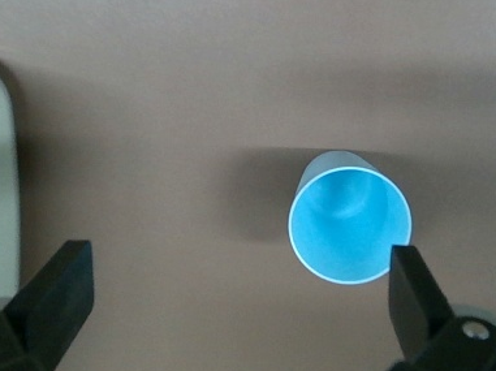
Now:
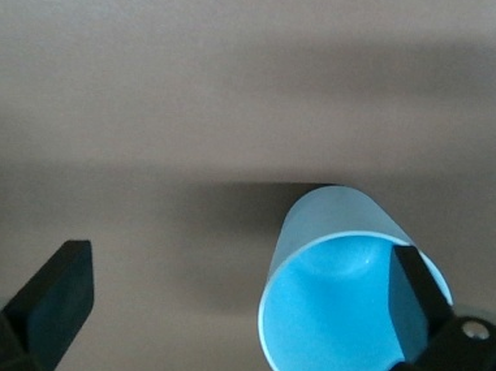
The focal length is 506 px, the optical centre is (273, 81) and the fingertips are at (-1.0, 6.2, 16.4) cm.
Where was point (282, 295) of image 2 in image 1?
[302, 214]
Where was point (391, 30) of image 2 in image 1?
[380, 45]
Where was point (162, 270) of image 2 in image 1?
[215, 208]
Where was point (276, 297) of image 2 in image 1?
[298, 214]
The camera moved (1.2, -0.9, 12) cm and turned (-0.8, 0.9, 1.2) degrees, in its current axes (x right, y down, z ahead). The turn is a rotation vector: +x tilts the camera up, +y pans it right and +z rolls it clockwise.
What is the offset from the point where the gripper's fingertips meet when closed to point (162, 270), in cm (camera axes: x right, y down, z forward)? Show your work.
In image 1: (215, 208)
Lens distortion: small
Corrected for the turn = (215, 208) rotated by (0.8, -0.9, -1.2) degrees = (210, 202)
Shift in y = 202 - 270 = -68 px
Pixels from centre = 202 - 81 = 121 px
Depth = (focal length * move down - pixels from centre * move ahead) / shift = (506 * (-0.9) - 121 * 12) / (-68) = (-455.4 - 1452) / (-68) = -1907.4 / (-68) = 28.1 cm
Right of the camera = (x - centre x) * depth / focal length = (162 - 273) * 28.1 / 506 = -6.2 cm
Down from the camera = (y - centre y) * depth / focal length = (270 - 81) * 28.1 / 506 = 10.5 cm
Offset = (right, down, depth) - fingertips = (-6.2, 10.5, 28.1) - (-1.0, 6.2, 16.4) = (-5.2, 4.3, 11.7) cm
Is that point where the fingertips would close? no
